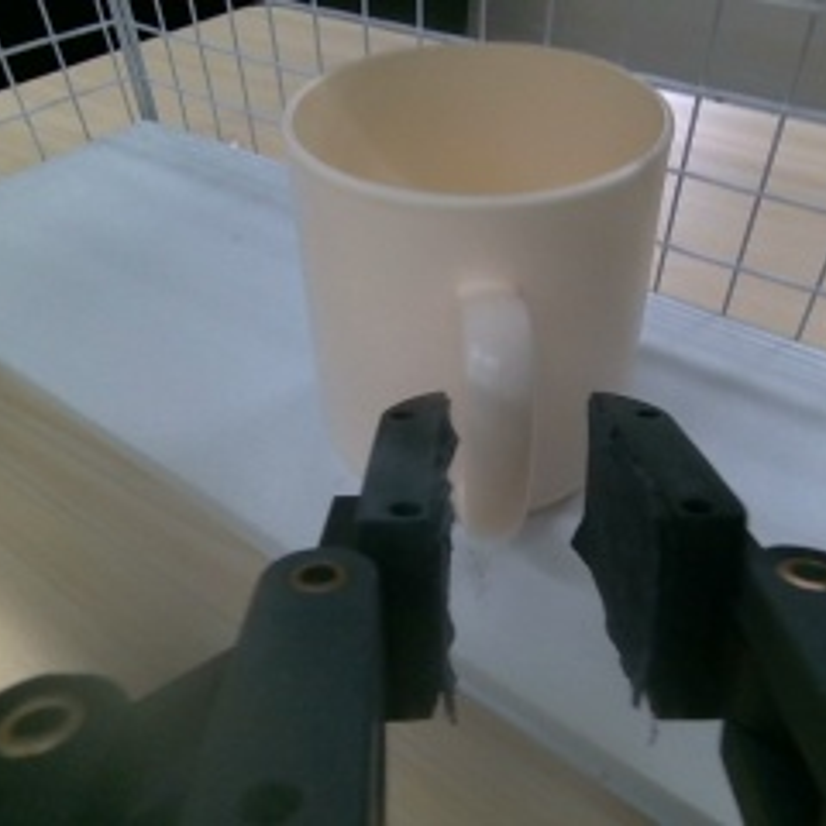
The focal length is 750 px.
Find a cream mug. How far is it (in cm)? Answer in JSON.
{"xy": [476, 153], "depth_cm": 21.4}
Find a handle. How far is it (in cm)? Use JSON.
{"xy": [500, 490], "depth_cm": 13.0}
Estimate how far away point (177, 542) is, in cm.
20.8
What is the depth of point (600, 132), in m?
0.196
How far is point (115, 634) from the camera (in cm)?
18.7
